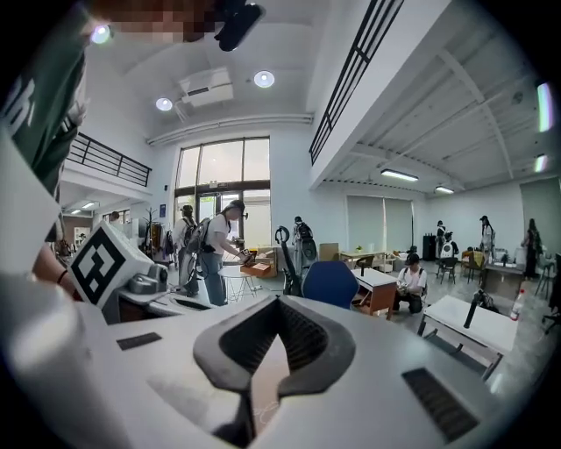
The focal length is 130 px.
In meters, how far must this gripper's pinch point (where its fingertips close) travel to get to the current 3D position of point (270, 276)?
3.09

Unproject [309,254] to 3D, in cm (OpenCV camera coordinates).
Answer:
(59.8, 52.8, 265.1)

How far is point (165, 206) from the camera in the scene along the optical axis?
11.443 ft

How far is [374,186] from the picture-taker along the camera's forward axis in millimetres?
3746

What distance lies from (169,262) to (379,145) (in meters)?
5.94

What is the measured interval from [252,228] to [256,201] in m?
0.84

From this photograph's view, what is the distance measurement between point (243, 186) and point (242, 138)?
1759 mm

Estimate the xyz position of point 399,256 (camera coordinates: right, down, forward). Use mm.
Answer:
(3619, 837, 3192)

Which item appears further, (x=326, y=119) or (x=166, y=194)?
(x=166, y=194)

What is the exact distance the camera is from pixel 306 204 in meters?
3.72

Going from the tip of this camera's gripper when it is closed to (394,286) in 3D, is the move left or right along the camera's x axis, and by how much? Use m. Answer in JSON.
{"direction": "right", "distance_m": 1.330}

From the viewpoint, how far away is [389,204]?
148.77 inches

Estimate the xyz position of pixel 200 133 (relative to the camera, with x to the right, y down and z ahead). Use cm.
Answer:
(-274.8, -326.1, 351.9)

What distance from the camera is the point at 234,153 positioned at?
3892mm

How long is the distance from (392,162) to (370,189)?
5.946 feet

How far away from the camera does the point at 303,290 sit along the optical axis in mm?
958

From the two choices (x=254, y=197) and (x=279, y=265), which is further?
(x=254, y=197)

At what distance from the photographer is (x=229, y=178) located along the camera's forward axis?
387.6 centimetres

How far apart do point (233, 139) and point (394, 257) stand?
21.059 ft

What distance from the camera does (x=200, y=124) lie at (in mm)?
3184

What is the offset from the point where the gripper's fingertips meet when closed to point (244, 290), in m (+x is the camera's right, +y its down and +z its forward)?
(-0.668, 1.110, 2.212)

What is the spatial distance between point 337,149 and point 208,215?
12.816 feet

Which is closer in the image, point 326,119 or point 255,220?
point 326,119

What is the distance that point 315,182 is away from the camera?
3.21 metres

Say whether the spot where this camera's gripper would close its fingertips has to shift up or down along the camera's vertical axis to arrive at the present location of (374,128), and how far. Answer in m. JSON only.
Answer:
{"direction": "up", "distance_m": 1.556}
